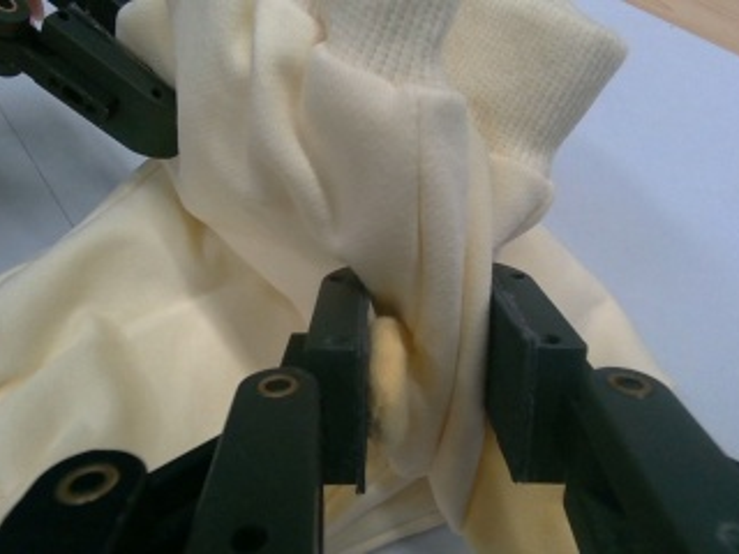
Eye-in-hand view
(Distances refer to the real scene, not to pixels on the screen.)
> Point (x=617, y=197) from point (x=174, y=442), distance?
18.3cm.
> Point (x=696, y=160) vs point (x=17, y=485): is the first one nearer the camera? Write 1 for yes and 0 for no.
0
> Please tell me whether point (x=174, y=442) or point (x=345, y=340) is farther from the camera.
Point (x=174, y=442).
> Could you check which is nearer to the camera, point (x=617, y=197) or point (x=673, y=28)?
Point (x=617, y=197).
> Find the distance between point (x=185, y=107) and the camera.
10.3cm.
